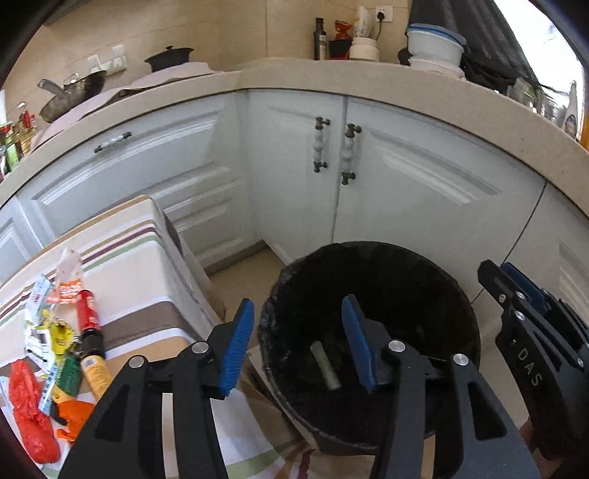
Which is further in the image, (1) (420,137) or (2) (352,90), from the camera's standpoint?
(2) (352,90)

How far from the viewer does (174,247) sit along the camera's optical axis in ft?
1.14

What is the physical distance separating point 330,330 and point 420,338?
159 millimetres

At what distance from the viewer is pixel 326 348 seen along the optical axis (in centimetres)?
36.3

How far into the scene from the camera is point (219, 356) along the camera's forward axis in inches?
2.96

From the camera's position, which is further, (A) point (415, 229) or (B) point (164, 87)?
(B) point (164, 87)

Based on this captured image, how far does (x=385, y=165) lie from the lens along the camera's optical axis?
336 mm

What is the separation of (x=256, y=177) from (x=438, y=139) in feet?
2.06

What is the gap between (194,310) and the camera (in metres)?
0.26

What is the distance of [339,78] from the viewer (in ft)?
0.94

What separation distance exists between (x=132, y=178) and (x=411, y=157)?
68.7 cm

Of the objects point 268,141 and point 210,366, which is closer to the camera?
point 210,366

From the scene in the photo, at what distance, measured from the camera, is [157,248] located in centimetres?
21.3

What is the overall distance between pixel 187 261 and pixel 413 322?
1.491ft

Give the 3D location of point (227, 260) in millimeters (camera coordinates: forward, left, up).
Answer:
(937, 301, -58)

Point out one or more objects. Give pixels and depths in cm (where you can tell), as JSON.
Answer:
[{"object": "wok", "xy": [70, 96]}, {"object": "striped tablecloth", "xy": [140, 258], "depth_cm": 19.8}, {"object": "beige countertop", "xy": [331, 74], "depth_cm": 29.0}, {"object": "black pot", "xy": [168, 57]}, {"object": "black trash bin", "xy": [457, 317], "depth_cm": 24.6}, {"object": "white container", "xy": [434, 44]}]

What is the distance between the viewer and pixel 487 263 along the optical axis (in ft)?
0.38

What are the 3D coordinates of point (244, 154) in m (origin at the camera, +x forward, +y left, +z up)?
(0.697, 0.177, 0.311)
